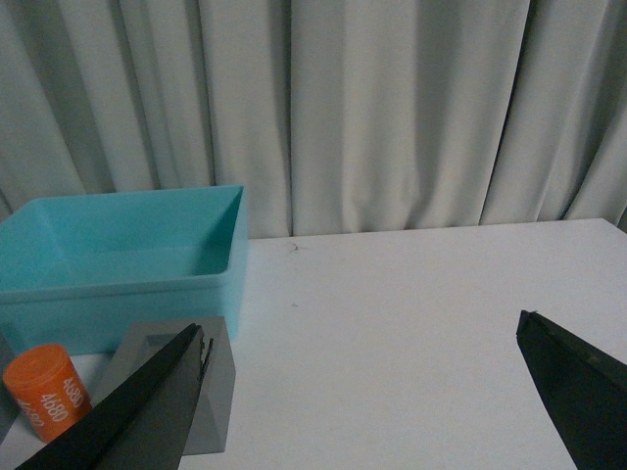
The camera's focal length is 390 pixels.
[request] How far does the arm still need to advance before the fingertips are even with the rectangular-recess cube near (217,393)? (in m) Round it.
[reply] approx. 0.15m
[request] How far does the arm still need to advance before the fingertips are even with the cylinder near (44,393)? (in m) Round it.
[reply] approx. 0.14m
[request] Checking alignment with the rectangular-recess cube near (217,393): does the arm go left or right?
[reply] left
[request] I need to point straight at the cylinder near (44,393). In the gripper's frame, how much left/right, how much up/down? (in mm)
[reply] 231mm to the left, 200mm down
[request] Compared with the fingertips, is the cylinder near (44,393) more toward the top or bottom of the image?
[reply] bottom
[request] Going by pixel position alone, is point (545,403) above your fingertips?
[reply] no
